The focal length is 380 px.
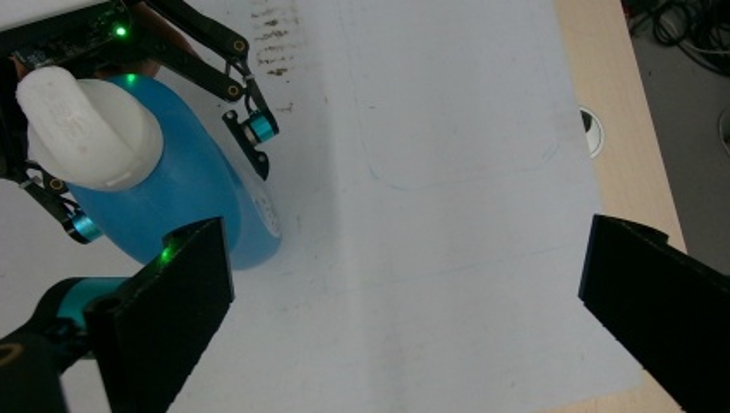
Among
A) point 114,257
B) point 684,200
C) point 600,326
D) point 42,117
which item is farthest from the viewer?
point 684,200

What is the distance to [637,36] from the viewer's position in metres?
1.176

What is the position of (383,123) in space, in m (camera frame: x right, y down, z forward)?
(0.016, -0.072, 0.323)

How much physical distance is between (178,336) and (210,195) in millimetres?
79

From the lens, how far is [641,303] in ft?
0.255

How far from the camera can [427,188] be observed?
320 mm

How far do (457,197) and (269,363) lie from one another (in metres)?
0.203

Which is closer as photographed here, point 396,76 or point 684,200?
point 396,76

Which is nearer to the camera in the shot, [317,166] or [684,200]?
[317,166]

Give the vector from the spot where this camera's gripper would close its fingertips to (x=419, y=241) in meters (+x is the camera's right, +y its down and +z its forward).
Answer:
(0.037, 0.023, 0.200)

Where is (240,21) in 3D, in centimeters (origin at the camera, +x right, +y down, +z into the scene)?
(-10.7, -15.9, 32.0)

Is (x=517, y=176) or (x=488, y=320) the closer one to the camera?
(x=488, y=320)

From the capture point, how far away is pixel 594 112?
0.373 m

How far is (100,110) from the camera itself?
0.108 m

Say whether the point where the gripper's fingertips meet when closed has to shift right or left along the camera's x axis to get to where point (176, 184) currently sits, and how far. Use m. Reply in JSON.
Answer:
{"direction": "left", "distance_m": 0.077}

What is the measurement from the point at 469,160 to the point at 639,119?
20.3 centimetres

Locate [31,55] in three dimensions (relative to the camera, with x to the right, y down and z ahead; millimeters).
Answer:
(-138, -62, 154)

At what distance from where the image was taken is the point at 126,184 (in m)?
0.122

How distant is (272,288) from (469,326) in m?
0.162

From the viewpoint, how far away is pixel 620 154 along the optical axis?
0.371 m

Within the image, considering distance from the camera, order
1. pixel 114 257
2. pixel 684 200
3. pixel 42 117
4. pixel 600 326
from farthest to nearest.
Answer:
1. pixel 684 200
2. pixel 600 326
3. pixel 114 257
4. pixel 42 117

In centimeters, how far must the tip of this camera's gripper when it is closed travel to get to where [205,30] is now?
14.6

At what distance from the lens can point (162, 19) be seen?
0.179 meters

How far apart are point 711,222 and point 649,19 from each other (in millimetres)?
661

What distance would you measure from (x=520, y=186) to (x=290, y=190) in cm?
20.0

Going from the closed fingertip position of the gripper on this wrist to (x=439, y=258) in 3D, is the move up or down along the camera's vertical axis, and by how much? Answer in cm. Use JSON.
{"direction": "down", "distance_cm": 3.8}

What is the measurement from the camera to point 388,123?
1.063 ft
